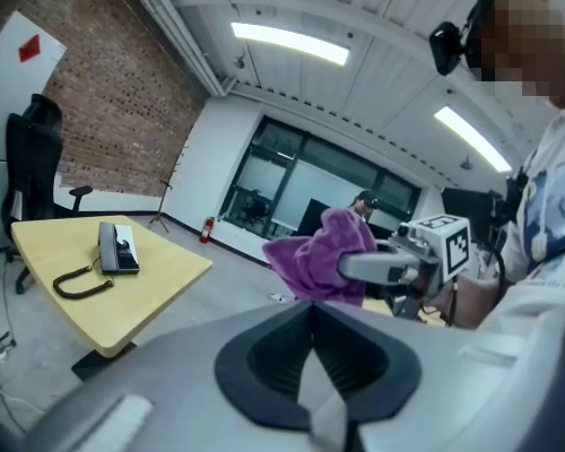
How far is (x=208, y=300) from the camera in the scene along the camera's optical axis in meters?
1.49

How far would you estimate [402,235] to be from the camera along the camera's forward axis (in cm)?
21.6

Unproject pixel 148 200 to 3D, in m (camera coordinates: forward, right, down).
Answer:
(2.528, -2.249, -0.401)

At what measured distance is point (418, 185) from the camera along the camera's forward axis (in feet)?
8.85

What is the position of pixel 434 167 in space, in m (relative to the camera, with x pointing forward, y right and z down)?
(2.235, 2.666, -1.036)

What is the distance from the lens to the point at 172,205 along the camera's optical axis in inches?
112.63

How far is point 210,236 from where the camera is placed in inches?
113.00

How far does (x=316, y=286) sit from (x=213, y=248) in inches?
107.36

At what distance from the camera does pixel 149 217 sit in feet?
8.42

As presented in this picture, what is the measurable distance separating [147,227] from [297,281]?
2.80 meters

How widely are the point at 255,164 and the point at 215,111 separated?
1250 millimetres

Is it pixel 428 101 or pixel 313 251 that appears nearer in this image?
pixel 313 251

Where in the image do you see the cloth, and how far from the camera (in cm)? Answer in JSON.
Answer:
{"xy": [324, 255], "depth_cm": 19.4}

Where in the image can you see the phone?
(118, 249)

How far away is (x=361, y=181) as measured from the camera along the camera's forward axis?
288.4 cm

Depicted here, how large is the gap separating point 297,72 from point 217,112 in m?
1.64

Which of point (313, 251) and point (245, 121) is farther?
point (245, 121)

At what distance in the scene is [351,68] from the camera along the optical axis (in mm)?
1332

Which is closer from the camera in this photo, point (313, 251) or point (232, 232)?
point (313, 251)
